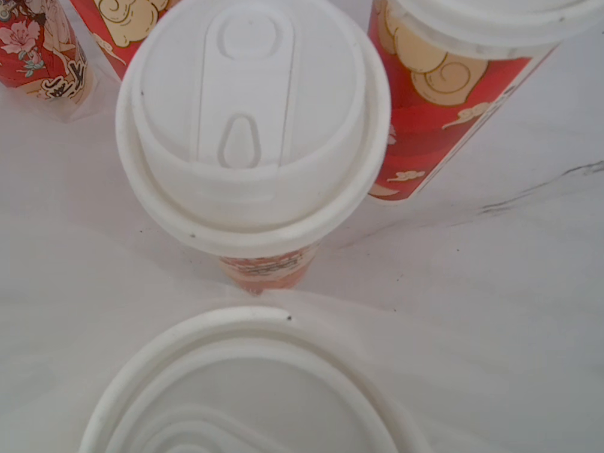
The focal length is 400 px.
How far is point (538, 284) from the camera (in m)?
0.272
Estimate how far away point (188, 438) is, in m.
0.086
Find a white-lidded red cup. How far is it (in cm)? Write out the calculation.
Location: (253, 111)
Edges: (171, 233), (335, 8)
Apparent size = √((335 - 171)² + (233 - 8)²) = 278 px
Actual size ≈ 8.1 cm
Depth = focal length × actual size / apparent size = 400 × 8.1 / 278 = 11.7 cm
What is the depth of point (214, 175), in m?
0.113
